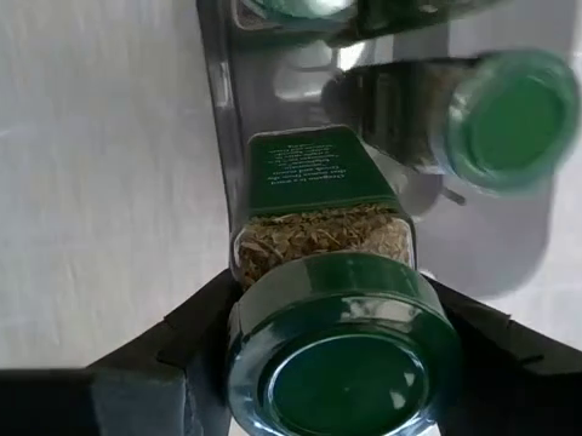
depth to the spot at pixel (432, 251): 26.9 cm.
3D distance between the spot at pixel (307, 265) and the spot at pixel (311, 355): 1.6 cm.
closer: the spot at pixel (220, 51) or the spot at pixel (229, 348): The spot at pixel (229, 348).
farther one between the spot at pixel (153, 45) and the spot at pixel (433, 66): The spot at pixel (153, 45).
depth to the spot at pixel (311, 355): 6.9 cm.
camera range to the spot at pixel (307, 265): 7.5 cm.
d(the spot at pixel (433, 66), the spot at pixel (220, 51)): 12.1 cm.
spatial distance the spot at pixel (432, 251) to the spot at pixel (229, 348): 22.5 cm.
